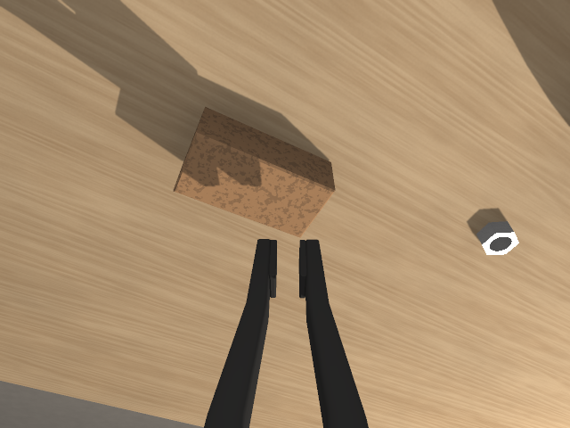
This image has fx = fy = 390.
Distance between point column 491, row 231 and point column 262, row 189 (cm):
12.2 centimeters
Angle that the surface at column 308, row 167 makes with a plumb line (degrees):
0°
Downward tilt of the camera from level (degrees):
49°
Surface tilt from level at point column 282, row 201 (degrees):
0°
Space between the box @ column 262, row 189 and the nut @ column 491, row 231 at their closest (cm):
9.2 centimeters
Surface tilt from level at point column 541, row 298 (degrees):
0°
